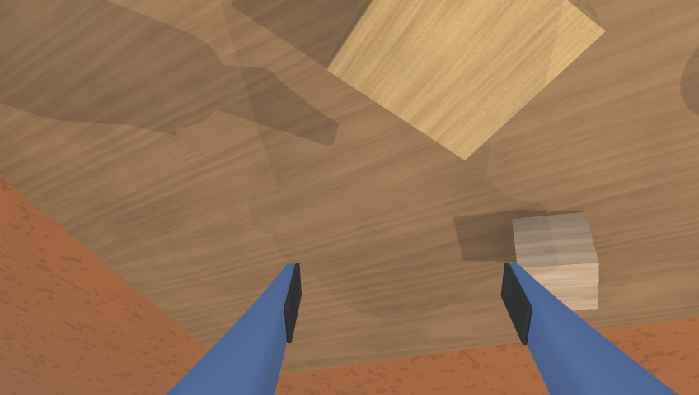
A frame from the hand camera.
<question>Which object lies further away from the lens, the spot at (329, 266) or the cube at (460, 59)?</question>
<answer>spot at (329, 266)</answer>
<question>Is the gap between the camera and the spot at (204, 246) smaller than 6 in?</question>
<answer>no</answer>
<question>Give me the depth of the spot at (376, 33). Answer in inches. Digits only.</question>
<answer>5.1</answer>
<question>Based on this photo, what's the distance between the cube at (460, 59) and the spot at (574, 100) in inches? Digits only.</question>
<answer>3.2</answer>
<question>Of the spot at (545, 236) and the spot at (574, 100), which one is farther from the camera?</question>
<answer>spot at (545, 236)</answer>
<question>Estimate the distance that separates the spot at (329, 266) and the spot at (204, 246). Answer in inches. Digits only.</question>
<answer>3.0</answer>
